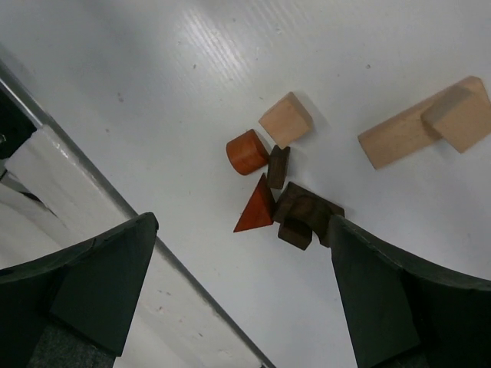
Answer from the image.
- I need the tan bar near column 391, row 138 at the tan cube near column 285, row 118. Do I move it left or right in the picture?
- left
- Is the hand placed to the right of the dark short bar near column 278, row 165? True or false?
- false
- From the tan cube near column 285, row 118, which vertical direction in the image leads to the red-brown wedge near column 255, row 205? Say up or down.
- down
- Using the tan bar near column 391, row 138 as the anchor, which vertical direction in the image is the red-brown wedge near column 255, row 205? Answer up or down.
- down
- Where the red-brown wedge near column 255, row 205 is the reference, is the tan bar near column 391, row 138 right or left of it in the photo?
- right
